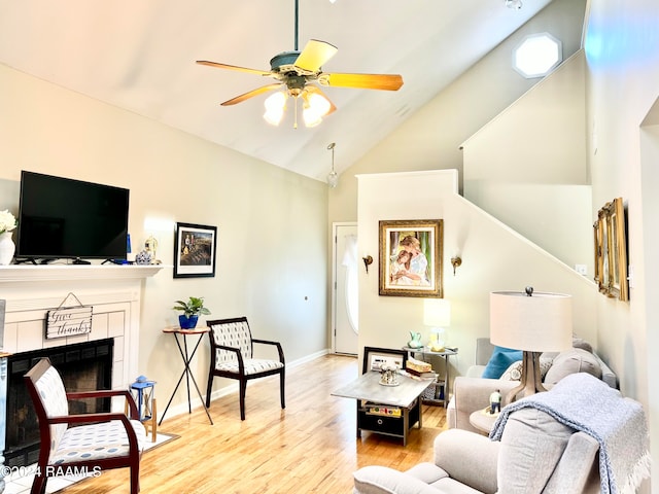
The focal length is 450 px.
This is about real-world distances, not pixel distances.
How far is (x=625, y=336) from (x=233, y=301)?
3943 mm

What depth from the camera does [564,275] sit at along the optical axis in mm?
4586

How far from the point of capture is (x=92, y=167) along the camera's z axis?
3650 millimetres

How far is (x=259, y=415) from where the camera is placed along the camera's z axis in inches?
175

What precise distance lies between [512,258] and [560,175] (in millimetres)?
1434

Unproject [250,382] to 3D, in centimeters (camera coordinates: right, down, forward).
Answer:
(-98, 169, 554)

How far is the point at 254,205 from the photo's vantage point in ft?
18.7

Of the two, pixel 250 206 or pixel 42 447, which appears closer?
pixel 42 447

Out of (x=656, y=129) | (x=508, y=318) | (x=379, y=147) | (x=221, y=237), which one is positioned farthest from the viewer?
(x=379, y=147)

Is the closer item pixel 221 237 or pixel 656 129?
pixel 656 129

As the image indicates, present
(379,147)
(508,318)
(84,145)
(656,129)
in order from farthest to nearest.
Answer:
(379,147), (84,145), (508,318), (656,129)

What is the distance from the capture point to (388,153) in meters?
7.12

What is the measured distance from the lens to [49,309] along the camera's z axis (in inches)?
130

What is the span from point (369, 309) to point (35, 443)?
11.6ft

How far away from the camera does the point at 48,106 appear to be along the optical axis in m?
3.35

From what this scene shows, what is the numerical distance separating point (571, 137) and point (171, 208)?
472 cm

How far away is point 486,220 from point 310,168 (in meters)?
2.85

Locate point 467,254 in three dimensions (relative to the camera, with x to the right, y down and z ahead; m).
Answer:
(1.56, 0.09, 5.02)

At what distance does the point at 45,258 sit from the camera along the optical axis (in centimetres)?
319

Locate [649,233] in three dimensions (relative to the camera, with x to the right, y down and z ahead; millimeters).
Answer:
(1431, -62, 1993)

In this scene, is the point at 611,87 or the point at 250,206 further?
the point at 250,206

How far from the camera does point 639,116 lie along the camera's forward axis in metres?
2.04

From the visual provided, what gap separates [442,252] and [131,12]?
377 cm
